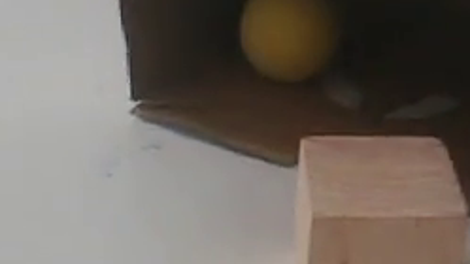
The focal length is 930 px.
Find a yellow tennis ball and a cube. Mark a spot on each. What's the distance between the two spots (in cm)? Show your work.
Yellow tennis ball: at (291, 21), depth ~ 52.3 cm
Cube: at (380, 198), depth ~ 35.4 cm
Offset across the image ~ 11.3 cm
Depth offset = 52.3 - 35.4 = 16.9 cm
Straight-line distance = sqrt(offset across the image**2 + depth offset**2) = sqrt(11.3**2 + 16.9**2) = 20.3 cm
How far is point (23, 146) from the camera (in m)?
0.491
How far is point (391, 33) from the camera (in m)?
0.603
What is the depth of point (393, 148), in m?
0.384
